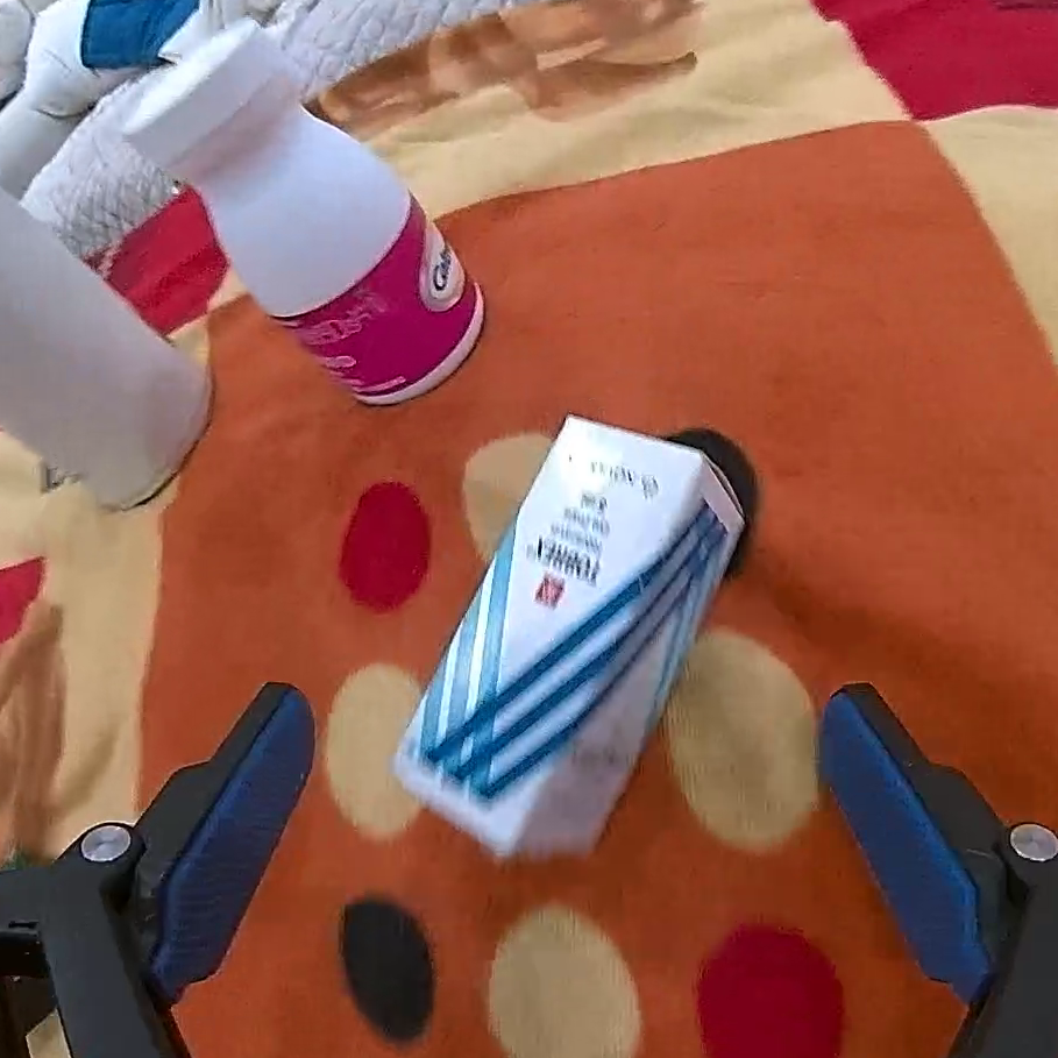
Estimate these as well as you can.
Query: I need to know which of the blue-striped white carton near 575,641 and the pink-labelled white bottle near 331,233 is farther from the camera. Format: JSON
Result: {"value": "pink-labelled white bottle"}
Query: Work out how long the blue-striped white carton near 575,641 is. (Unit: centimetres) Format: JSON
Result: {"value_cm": 7.2}
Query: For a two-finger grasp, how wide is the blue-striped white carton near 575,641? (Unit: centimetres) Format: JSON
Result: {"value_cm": 3.9}
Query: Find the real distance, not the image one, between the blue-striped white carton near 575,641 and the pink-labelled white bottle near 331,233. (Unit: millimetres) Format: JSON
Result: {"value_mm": 111}
